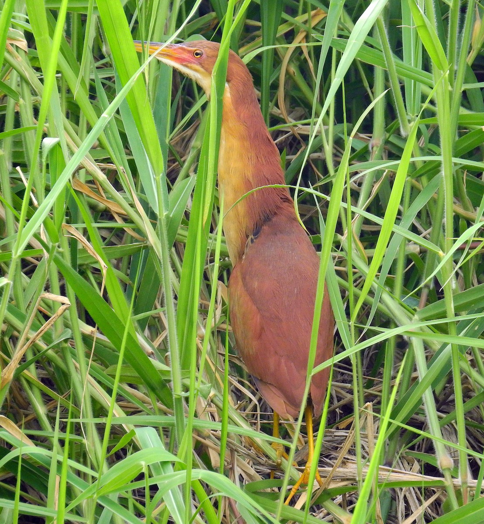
### How far off is the bird from whoever took this picture (metres)? Answer in a sentence.
The bird appears at a camera distance of 0.731 m.

### Which has the lower depth value, the spot at column 261, row 143 or the spot at column 428, row 372? Answer in a sentence.
Out of the spot at column 261, row 143 and the spot at column 428, row 372, closest to the camera is the spot at column 428, row 372.

### For this image, is the spot at column 248, row 294 less than 0.9 m away from the camera? (Y/N)
Y

### How far does the spot at column 246, row 316 lie from the point of view of this shot (metres)? Answer in a sentence.
The distance from the camera to the spot at column 246, row 316 comes out to 0.703 m.

### how far is it the bird seen at column 264, row 248 to the spot at column 428, row 372
Use metres. Answer in a sentence.
Going straight from the bird seen at column 264, row 248 to the spot at column 428, row 372 covers 0.200 m.

### Length of the straight line joining the spot at column 246, row 316 and the spot at column 248, row 294 (metres)? Answer in a sentence.
The vector from the spot at column 246, row 316 to the spot at column 248, row 294 has a length of 0.018 m.

